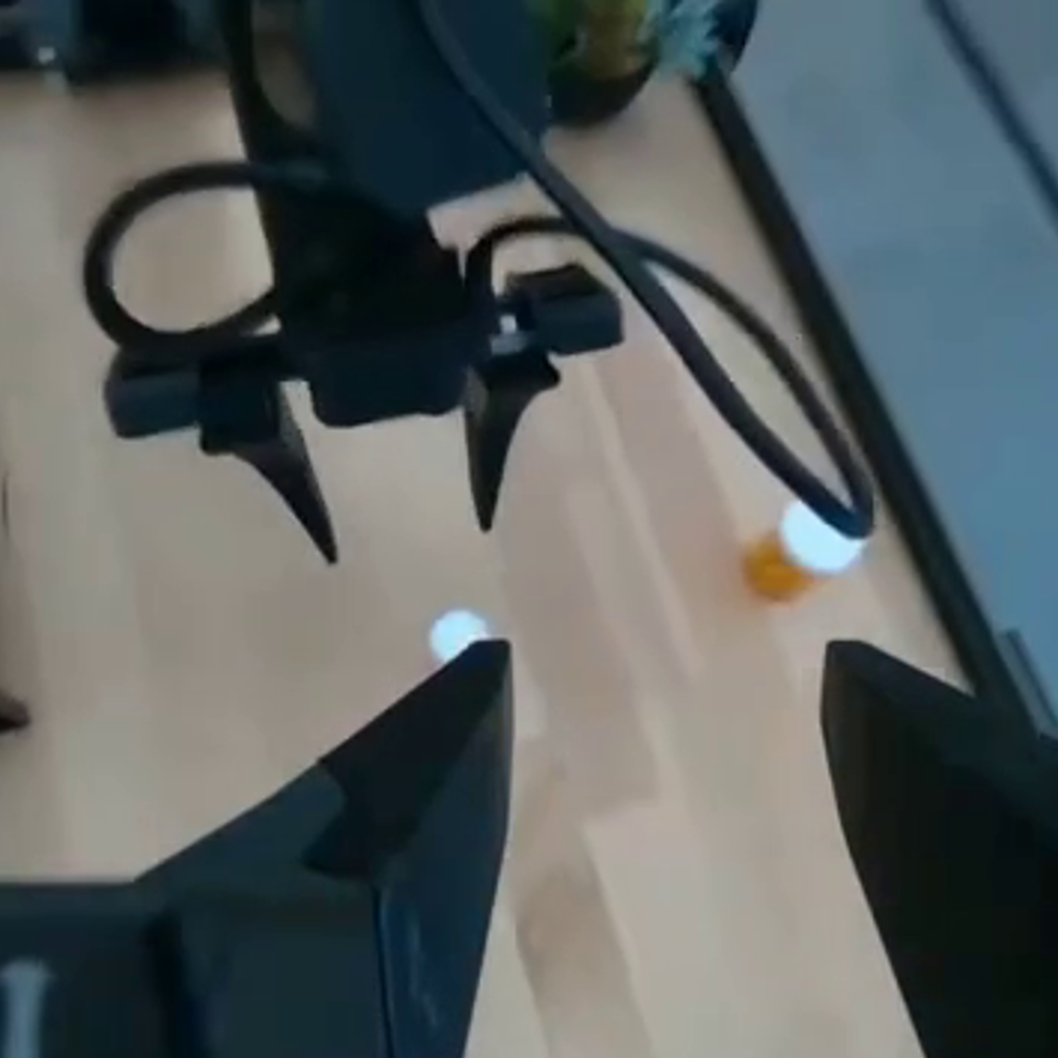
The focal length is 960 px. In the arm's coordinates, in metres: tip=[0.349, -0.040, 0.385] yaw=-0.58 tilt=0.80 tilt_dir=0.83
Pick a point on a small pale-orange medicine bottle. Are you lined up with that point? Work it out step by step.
Small pale-orange medicine bottle: pixel (806, 552)
Spot straight below the gripper: (455, 900)
Offset right in the picture ≈ 0.169 m
Offset up in the picture ≈ 0.168 m
Picture right, in the arm's axes = (cos(yaw), sin(yaw)) = (cos(-0.58), sin(-0.58)) = (0.836, -0.548)
Picture up, in the arm's axes = (-sin(yaw), cos(yaw)) = (0.548, 0.836)
Move = offset right * picture right + offset up * picture up = 0.169 * (0.836, -0.548) + 0.168 * (0.548, 0.836) = (0.233, 0.048) m
Goal = tip + move = (0.349, -0.040) + (0.233, 0.048) = (0.582, 0.008) m
Distance to move = sqrt(0.233^2 + 0.048^2) = 0.238 m
Lined up (within 0.02 m)? 0.238 >= 0.02, so no
